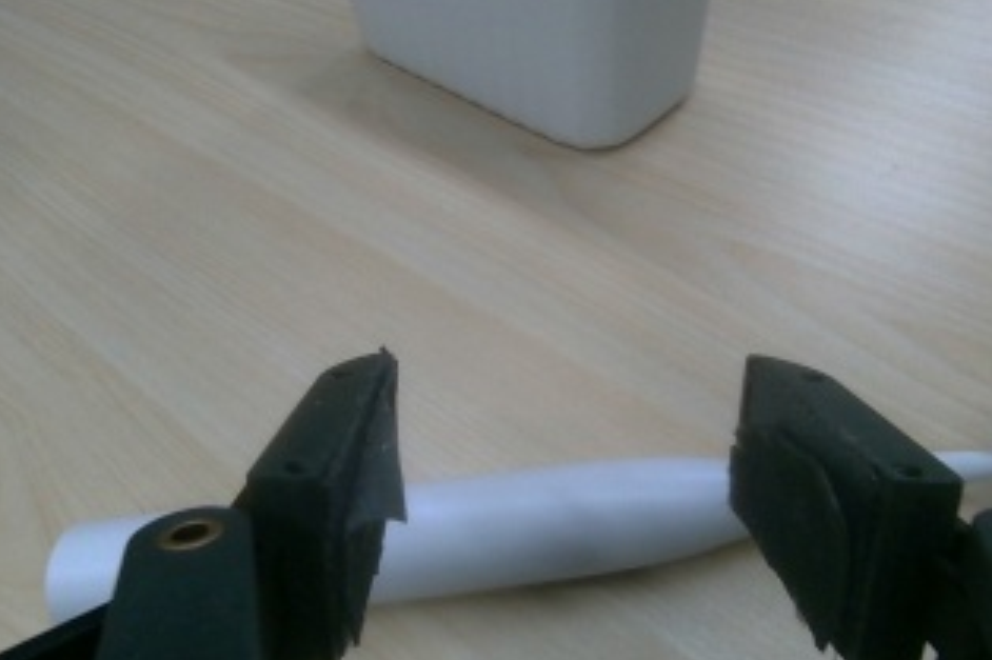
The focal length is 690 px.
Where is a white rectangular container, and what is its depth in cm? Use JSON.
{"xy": [567, 52], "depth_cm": 21.7}
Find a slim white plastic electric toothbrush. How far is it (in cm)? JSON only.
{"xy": [573, 522], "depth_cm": 14.7}
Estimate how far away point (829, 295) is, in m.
0.200
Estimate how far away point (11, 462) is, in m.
0.188
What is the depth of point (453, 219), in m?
0.232
